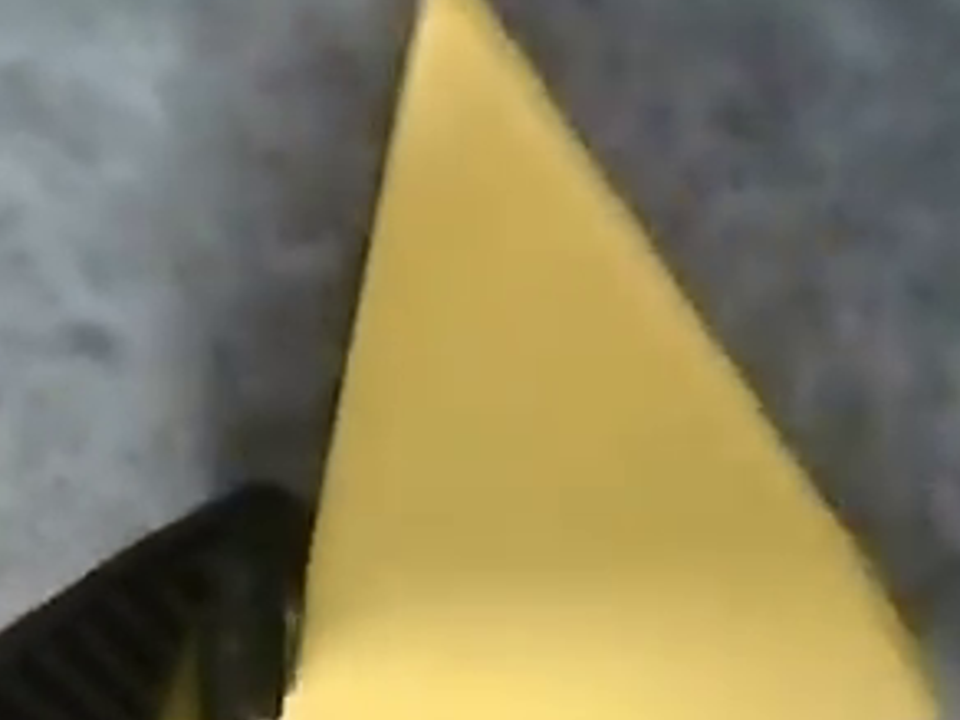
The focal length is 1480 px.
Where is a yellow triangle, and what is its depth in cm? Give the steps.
Position in the image: (600, 629)
Edges: (327, 478), (879, 589)
Size in the image = √((879 - 327)² + (589 - 478)²) = 563 px
True size ≈ 3.9 cm
Depth = focal length × true size / size in the image = 1480 × 3.9 / 563 = 10.3 cm
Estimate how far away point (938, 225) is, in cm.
9.9
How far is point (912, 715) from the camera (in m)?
0.105
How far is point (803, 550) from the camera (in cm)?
10.1
